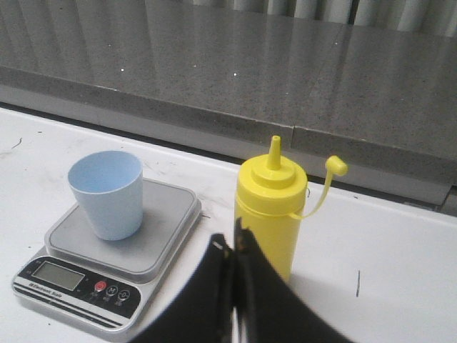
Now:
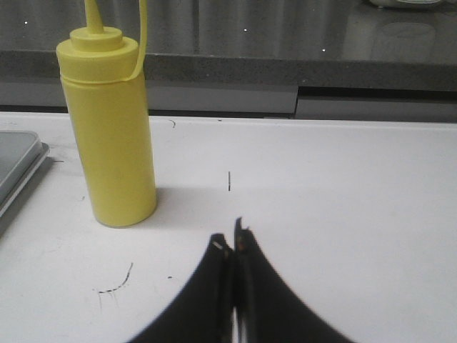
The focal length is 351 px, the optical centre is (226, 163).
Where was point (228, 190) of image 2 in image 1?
[356, 295]
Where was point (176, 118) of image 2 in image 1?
[312, 184]
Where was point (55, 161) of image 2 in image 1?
[203, 216]
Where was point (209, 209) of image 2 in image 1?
[335, 314]
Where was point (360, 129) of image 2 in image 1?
out of view
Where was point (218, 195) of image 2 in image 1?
[345, 299]
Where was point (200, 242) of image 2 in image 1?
out of view
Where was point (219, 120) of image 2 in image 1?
[355, 196]
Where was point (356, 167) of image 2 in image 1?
out of view
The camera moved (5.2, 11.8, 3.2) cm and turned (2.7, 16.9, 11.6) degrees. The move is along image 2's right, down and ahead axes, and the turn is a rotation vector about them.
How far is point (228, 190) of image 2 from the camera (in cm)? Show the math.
Same point in image 1: (356, 295)
Lens distortion: small
Corrected for the turn = (356, 295) rotated by (-2.7, -16.9, -11.6) degrees = (272, 287)
Parallax in y = 287 - 190 = 97 px
Pixels from centre = 287 - 163 = 124 px
Depth = (focal length * move down - pixels from centre * move ahead) / parallax = (351 * 11.8 - 124 * 3.2) / 97 = (4141.8 - 396.8) / 97 = 3745 / 97 = 38.6 cm
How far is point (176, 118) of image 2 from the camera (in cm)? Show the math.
Same point in image 1: (312, 184)
Lens distortion: small
Corrected for the turn = (312, 184) rotated by (-2.7, -16.9, -11.6) degrees = (212, 193)
Parallax in y = 193 - 118 = 75 px
Pixels from centre = 193 - 163 = 30 px
Depth = (focal length * move down - pixels from centre * move ahead) / parallax = (351 * 11.8 - 30 * 3.2) / 75 = (4141.8 - 96) / 75 = 4045.8 / 75 = 53.9 cm
